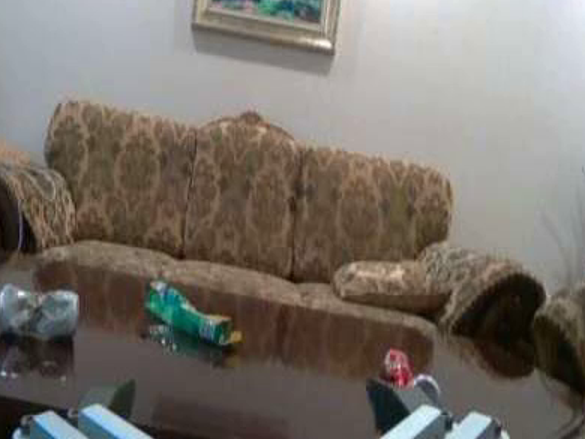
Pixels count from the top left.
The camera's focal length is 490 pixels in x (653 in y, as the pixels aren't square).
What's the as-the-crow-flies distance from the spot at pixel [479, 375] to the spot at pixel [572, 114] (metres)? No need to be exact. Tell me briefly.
Approximately 2.2 m.
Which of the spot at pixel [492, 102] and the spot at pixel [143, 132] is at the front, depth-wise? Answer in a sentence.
The spot at pixel [143, 132] is in front.
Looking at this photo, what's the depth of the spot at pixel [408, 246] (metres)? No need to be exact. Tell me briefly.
Maybe 2.5 m.
